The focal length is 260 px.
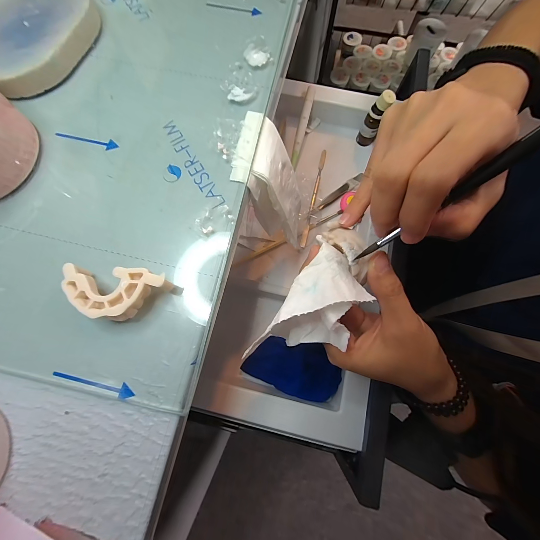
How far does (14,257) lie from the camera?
6.44 inches

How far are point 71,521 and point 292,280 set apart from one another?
0.27 m

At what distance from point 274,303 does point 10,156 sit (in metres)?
0.26

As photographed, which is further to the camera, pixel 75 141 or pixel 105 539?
pixel 75 141

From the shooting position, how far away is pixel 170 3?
215mm

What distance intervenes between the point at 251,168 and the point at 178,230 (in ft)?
0.21

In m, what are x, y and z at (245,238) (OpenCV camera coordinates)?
(-0.033, -0.043, 0.346)

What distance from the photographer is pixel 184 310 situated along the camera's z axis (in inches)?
6.10

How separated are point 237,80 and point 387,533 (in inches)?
48.12

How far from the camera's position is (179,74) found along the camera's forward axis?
0.650 ft

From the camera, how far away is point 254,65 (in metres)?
0.19

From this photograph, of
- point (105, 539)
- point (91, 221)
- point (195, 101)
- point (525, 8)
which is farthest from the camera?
point (525, 8)

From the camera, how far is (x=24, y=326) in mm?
152

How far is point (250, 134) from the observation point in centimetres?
18.0

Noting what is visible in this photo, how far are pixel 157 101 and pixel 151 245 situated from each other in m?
0.11

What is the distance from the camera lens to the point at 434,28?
2.179 ft

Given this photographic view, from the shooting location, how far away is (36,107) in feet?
0.62

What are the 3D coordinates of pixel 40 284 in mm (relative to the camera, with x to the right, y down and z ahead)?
(-142, 9, 159)

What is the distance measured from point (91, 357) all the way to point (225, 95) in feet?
0.65

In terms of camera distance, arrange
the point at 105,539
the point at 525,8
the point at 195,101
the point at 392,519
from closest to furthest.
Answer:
1. the point at 105,539
2. the point at 195,101
3. the point at 525,8
4. the point at 392,519

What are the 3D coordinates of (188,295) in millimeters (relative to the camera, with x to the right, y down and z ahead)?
(-50, 16, 157)

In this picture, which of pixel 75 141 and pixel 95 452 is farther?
pixel 75 141

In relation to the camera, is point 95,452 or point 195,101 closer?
point 95,452
